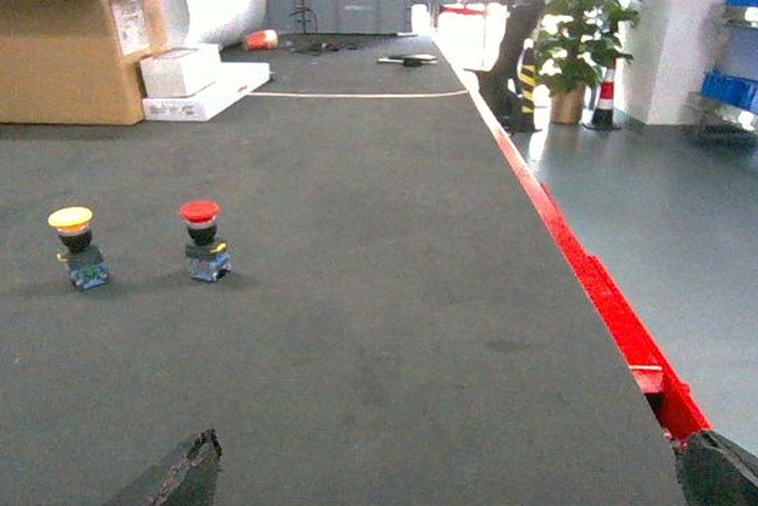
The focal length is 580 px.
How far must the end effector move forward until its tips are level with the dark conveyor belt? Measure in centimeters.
31.7
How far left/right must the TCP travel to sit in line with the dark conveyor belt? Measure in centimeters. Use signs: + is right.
-0.4
